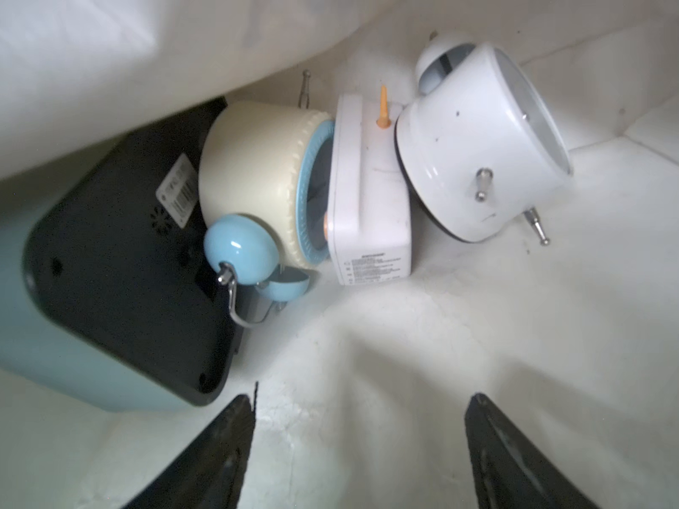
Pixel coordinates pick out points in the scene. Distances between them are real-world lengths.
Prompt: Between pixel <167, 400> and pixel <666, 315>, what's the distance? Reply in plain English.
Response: A straight line from pixel <167, 400> to pixel <666, 315> would be 23.1 cm long.

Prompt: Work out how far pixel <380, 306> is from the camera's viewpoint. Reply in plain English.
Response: In camera coordinates, pixel <380, 306> has a depth of 15.6 cm.

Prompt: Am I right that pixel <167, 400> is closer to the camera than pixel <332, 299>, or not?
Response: Yes.

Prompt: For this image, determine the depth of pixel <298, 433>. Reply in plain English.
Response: The depth at pixel <298, 433> is 13.2 cm.

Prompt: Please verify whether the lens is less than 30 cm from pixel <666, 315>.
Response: Yes.

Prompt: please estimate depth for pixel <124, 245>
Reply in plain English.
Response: From the lens, pixel <124, 245> is about 10.9 cm away.

